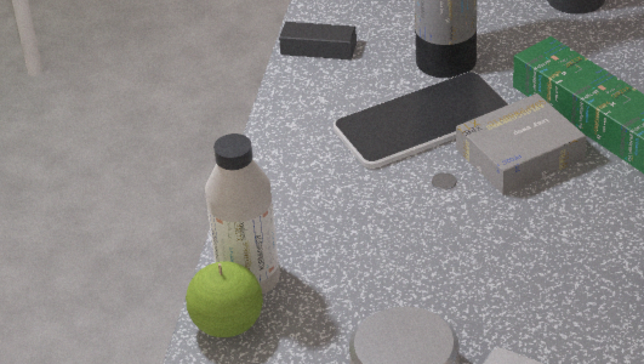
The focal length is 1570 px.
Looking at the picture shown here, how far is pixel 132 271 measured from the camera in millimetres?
2507

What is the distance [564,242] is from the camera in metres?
1.34

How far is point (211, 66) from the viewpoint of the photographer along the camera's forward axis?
291.7cm

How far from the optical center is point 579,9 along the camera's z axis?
1.59 m

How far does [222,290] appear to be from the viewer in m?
1.25

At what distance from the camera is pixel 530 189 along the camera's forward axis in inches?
55.02

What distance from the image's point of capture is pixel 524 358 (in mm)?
1228

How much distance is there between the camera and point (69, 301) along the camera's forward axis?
246.3cm

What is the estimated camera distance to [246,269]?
1269 mm
